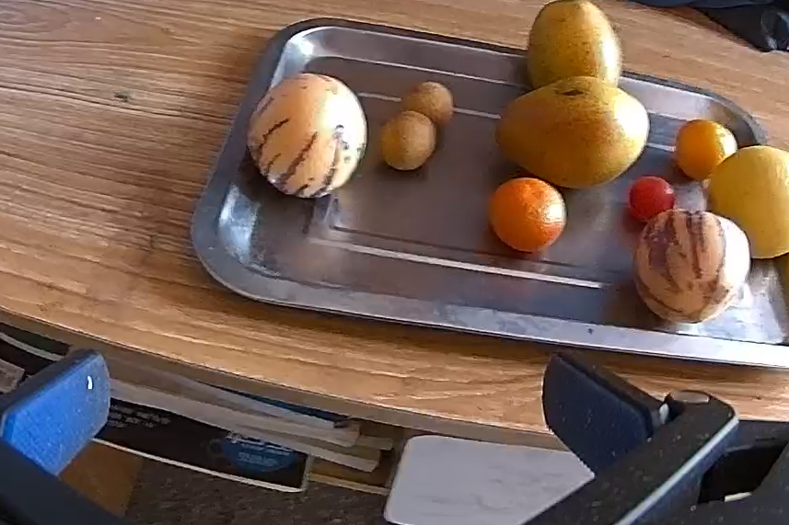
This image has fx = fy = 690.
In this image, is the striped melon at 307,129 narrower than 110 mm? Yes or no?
yes
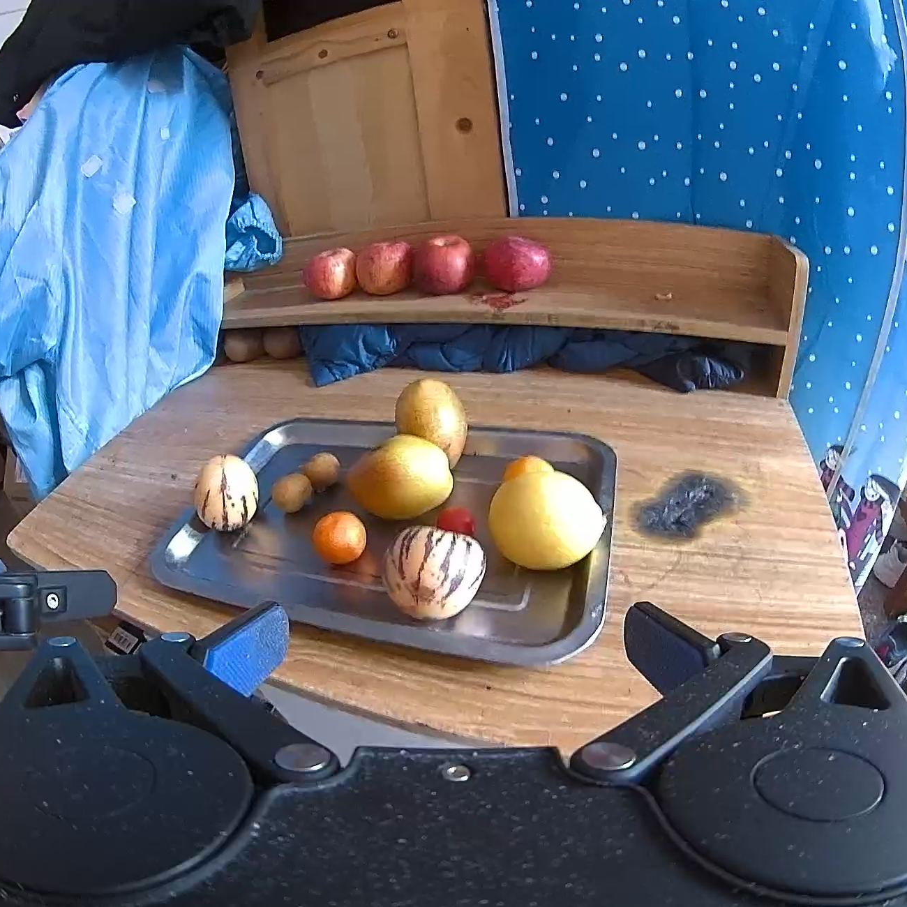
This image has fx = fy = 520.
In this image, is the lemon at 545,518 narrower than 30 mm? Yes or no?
no
